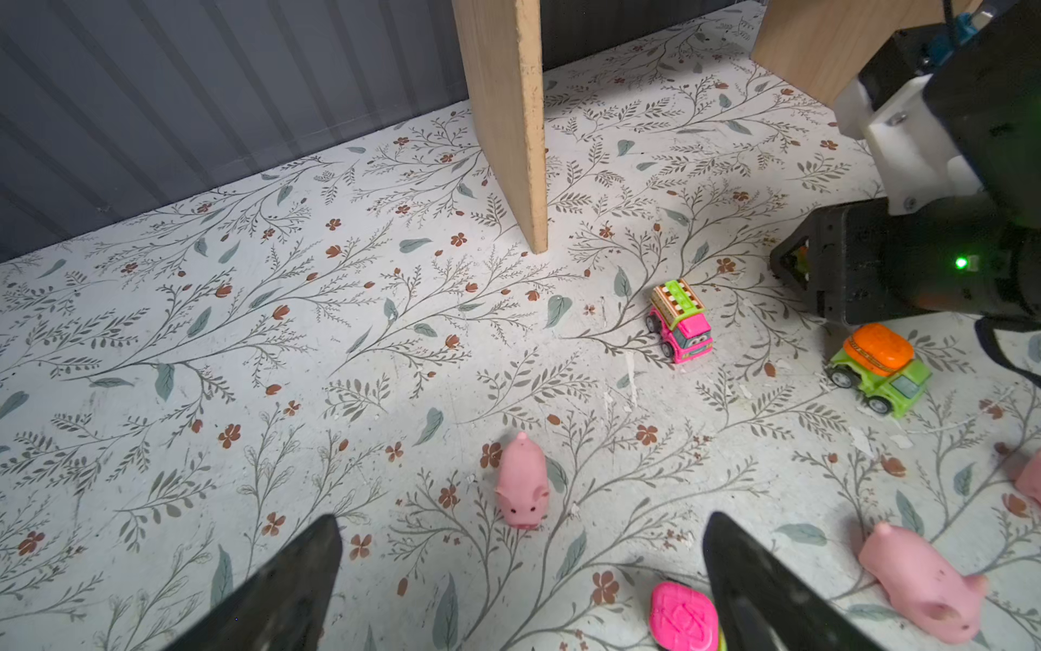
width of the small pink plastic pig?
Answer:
3.1 cm.
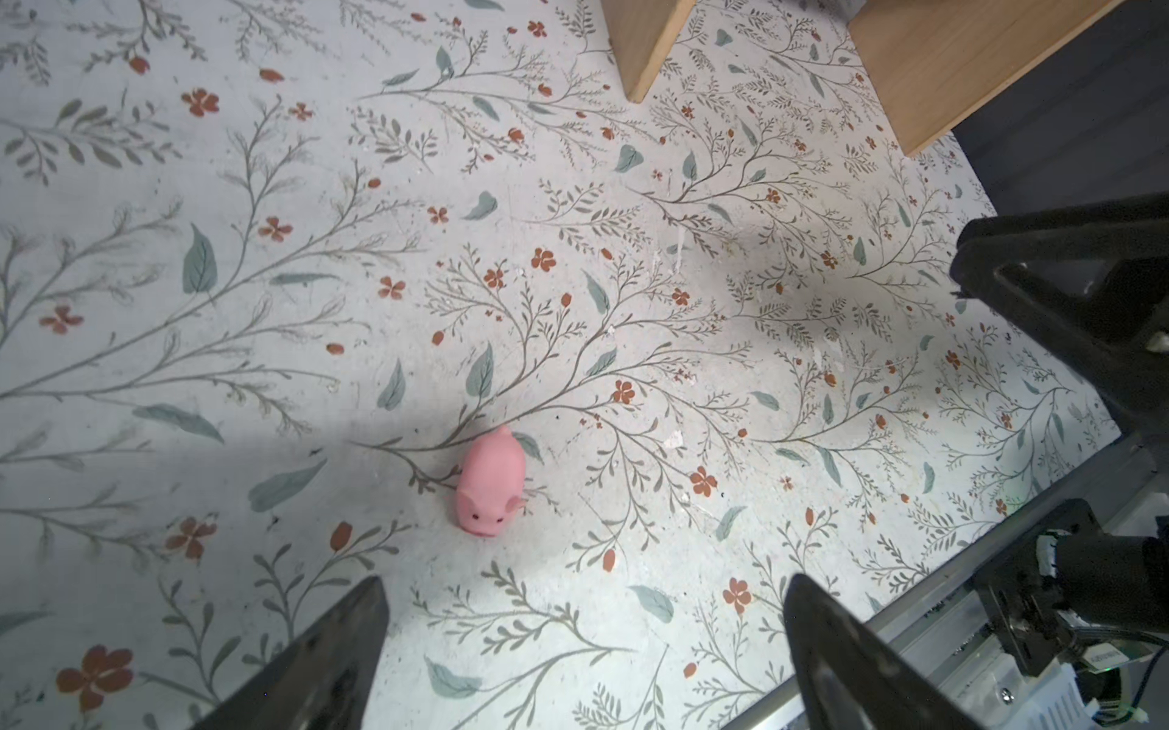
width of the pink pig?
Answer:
3.0 cm.
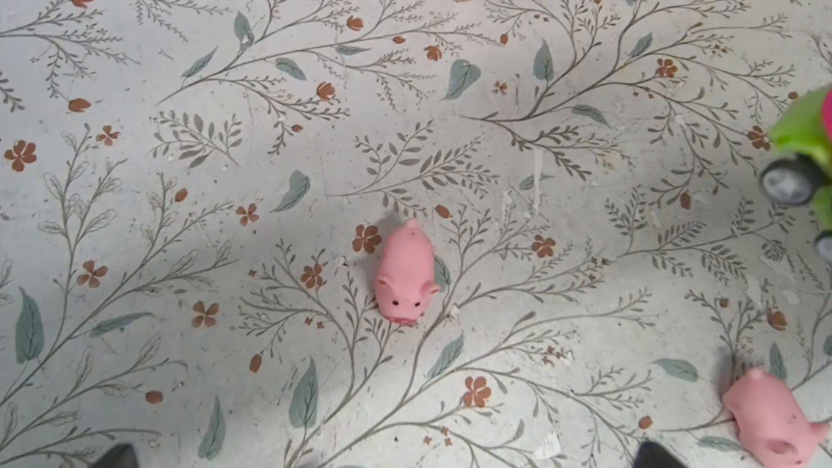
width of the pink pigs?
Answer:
3.2 cm.
